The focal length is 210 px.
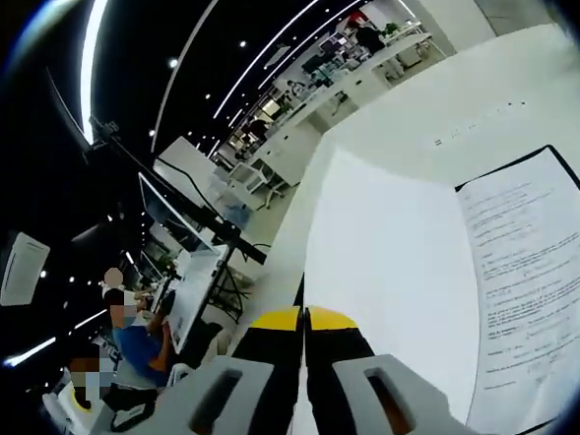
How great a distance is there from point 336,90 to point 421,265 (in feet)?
7.890

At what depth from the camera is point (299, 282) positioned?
0.381m

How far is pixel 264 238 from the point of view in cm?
265.7

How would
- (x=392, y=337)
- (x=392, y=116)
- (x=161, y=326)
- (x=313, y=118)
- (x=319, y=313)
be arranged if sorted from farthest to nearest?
1. (x=313, y=118)
2. (x=161, y=326)
3. (x=392, y=116)
4. (x=392, y=337)
5. (x=319, y=313)

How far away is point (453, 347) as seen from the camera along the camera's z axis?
4.49 inches

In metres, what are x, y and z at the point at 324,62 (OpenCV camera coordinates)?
(0.854, -4.075, 4.297)

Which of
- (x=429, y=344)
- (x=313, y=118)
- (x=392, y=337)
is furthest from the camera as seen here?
(x=313, y=118)

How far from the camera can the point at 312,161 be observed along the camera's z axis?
2.680ft

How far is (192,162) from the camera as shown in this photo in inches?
165.94

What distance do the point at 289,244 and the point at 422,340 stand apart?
39.7 cm

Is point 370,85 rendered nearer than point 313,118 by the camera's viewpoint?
Yes

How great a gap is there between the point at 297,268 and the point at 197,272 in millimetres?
267

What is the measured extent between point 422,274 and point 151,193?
19.40 inches

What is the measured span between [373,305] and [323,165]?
551 millimetres

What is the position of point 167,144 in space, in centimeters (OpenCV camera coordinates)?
(-291.5, -173.6, 411.4)

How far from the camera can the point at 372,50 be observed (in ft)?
9.505

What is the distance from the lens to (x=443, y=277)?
0.170 metres

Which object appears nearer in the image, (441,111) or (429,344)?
(429,344)

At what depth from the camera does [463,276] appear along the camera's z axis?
15.0 cm

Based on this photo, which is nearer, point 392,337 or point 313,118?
point 392,337

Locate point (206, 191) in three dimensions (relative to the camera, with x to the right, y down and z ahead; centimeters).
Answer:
(-177.9, -55.3, 415.0)

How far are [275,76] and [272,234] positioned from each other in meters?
5.061

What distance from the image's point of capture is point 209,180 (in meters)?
4.252
